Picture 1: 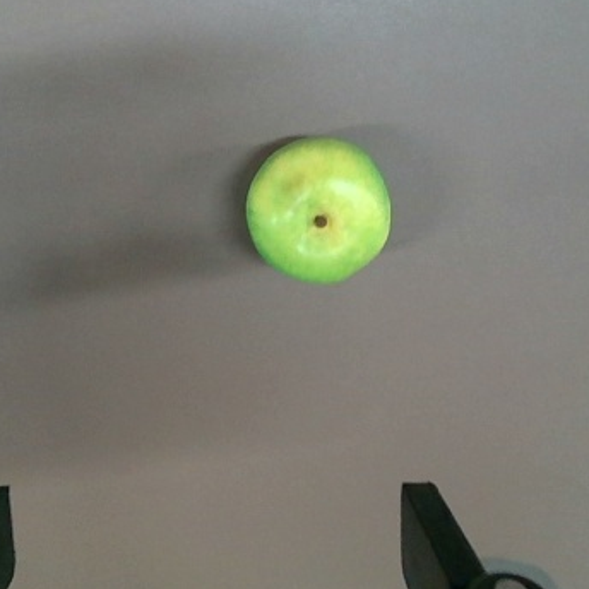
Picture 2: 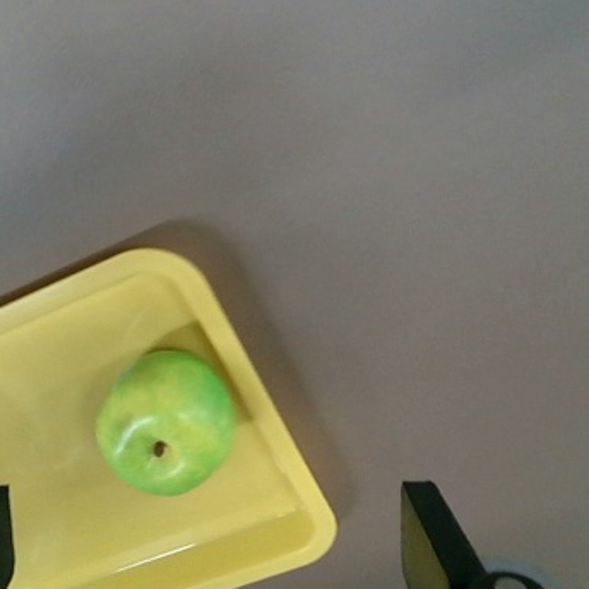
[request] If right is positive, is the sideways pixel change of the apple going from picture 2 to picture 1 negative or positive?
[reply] positive
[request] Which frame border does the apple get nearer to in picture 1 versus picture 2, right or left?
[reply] right
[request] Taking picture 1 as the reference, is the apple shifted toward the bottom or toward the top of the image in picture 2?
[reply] toward the bottom
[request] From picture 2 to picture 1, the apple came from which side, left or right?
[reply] left
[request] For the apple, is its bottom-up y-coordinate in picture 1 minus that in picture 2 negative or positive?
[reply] positive
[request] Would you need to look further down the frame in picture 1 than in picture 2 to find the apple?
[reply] no
